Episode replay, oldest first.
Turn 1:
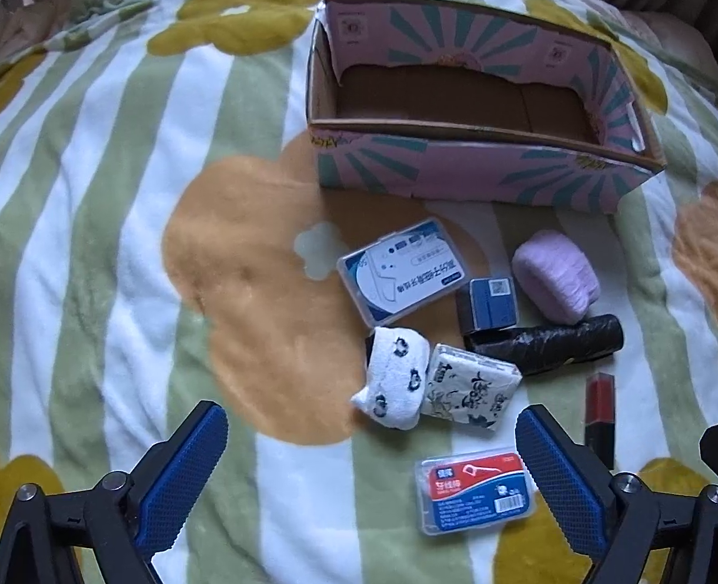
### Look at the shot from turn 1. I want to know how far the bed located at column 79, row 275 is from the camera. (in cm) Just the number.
29.7

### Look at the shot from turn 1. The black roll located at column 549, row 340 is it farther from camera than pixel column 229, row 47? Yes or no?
no

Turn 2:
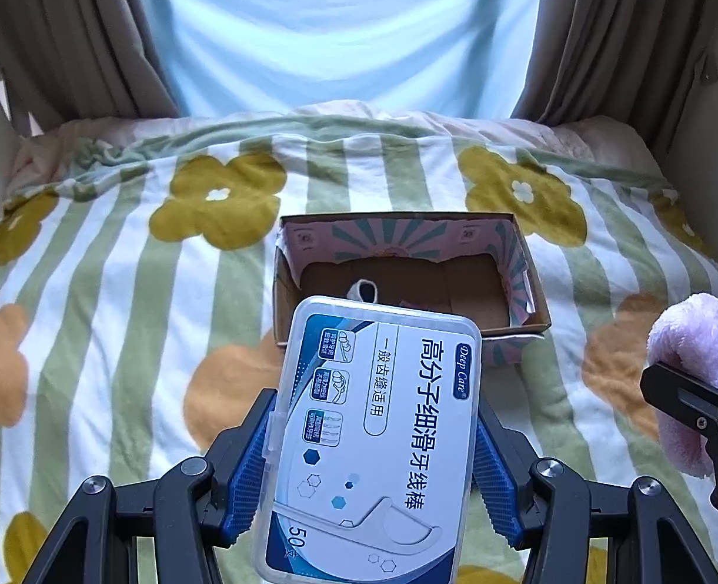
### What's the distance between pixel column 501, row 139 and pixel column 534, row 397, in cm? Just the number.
57.2

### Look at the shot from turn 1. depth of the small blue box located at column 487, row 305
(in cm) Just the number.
26.1

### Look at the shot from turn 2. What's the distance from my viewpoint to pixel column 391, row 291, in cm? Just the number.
50.7

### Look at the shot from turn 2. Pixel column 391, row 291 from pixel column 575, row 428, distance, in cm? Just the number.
32.6

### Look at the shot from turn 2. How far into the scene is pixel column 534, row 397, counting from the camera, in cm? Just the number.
43.5

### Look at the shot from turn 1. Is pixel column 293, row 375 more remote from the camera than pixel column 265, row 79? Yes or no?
no

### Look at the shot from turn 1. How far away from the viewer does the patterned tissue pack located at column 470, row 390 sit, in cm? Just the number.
24.3

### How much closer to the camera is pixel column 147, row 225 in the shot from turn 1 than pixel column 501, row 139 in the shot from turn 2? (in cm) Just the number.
41.6

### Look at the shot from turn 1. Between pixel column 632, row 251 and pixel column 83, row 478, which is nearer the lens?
pixel column 83, row 478

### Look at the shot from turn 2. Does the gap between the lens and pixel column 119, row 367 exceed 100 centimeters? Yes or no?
no

